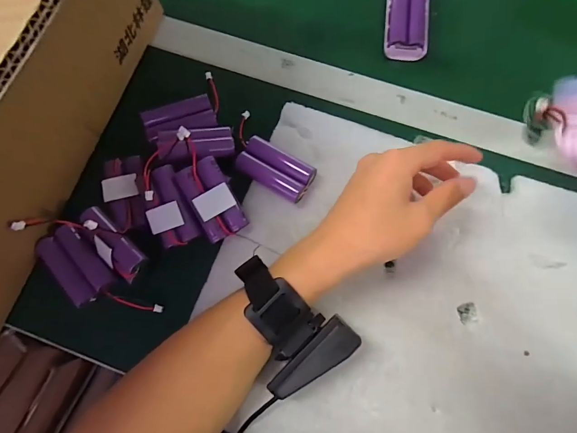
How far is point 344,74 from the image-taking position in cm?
36.5

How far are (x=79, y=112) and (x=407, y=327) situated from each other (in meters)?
0.324

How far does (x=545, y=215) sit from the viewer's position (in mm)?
310

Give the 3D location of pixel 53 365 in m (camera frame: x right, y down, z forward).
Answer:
(-0.404, 0.256, 0.601)

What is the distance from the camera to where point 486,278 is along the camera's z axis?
0.296m

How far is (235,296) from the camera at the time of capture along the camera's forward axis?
0.252 meters

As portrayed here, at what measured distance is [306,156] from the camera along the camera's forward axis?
31.9 cm

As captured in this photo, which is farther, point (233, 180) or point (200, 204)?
point (233, 180)

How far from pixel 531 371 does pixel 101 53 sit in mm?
441

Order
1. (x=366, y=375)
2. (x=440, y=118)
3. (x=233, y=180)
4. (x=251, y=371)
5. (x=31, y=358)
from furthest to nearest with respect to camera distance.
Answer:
(x=31, y=358), (x=440, y=118), (x=233, y=180), (x=366, y=375), (x=251, y=371)

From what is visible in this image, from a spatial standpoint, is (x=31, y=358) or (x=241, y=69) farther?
(x=31, y=358)

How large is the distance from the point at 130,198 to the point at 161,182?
3.5cm

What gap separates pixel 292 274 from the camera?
0.238 m

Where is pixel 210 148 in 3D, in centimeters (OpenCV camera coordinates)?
(-6.8, -5.9, 30.3)

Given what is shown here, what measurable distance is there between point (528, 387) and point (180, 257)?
298mm

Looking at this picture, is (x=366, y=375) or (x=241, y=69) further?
(x=241, y=69)

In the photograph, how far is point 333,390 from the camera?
27.2 cm

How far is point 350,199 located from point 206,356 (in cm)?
14.7

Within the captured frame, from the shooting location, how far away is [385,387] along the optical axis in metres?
0.269

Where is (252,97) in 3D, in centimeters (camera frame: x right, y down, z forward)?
(-3.7, -12.0, 35.3)

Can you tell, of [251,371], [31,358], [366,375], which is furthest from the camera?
[31,358]

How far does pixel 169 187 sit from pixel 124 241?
57 mm

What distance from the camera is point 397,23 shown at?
0.366 meters
